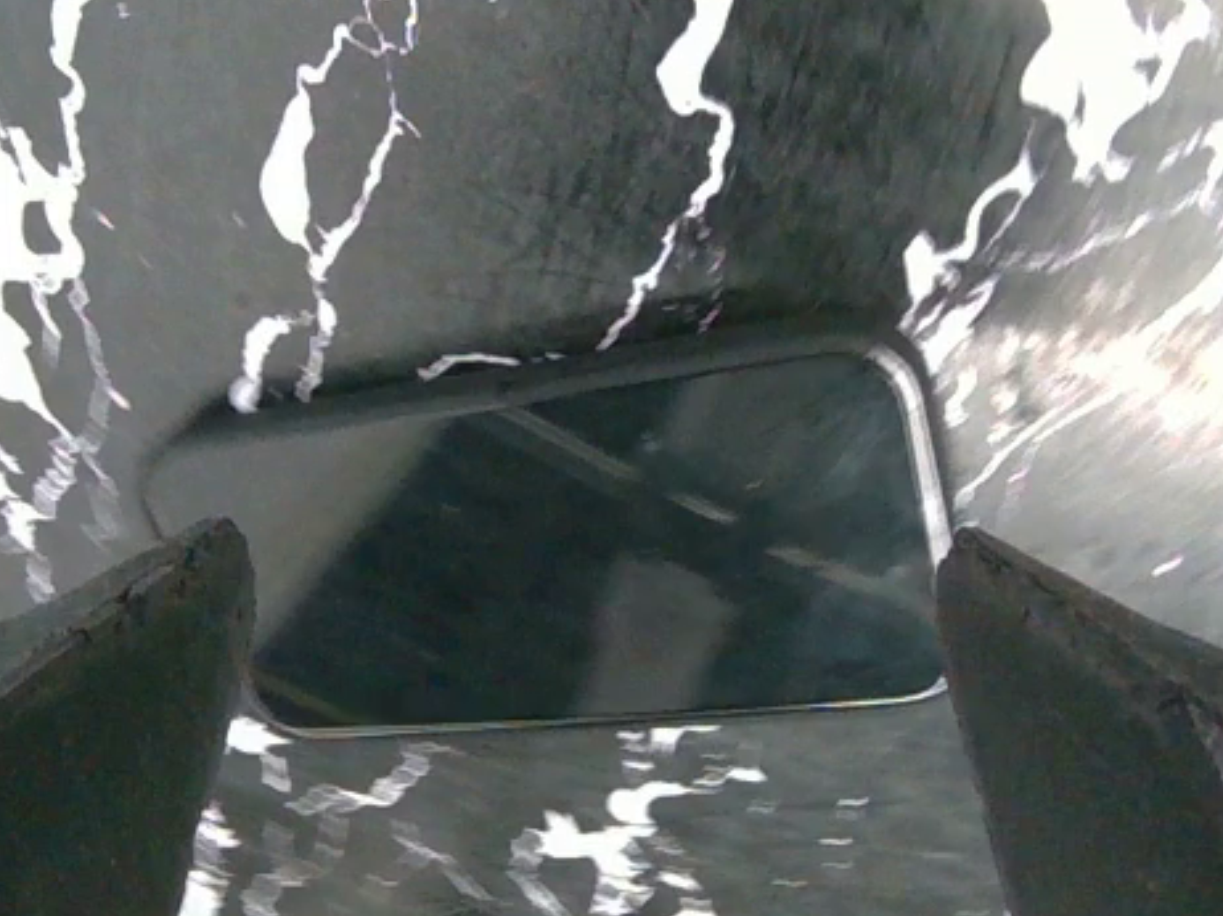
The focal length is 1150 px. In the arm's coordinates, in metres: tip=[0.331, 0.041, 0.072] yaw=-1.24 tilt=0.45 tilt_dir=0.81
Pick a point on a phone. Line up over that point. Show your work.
Phone: pixel (626, 533)
Going straight down, the gripper lands at: (652, 396)
Error right in the picture ≈ -0.004 m
Error up in the picture ≈ -0.028 m
Picture right, in the arm's axes = (cos(yaw), sin(yaw)) = (cos(-1.24), sin(-1.24)) = (0.325, -0.946)
Picture up, in the arm's axes = (-sin(yaw), cos(yaw)) = (0.946, 0.325)
Move = error right × picture right + error up × picture up = -0.004 × (0.325, -0.946) + (-0.028) × (0.946, 0.325) = (-0.028, -0.005) m
New position = tip + move = (0.331, 0.041) + (-0.028, -0.005) = (0.303, 0.036) m
Length of the move = √((-0.028)² + (-0.005)²) = 0.028 m
Lined up before moving (within 0.02 m)? 0.028 ≥ 0.02, so no
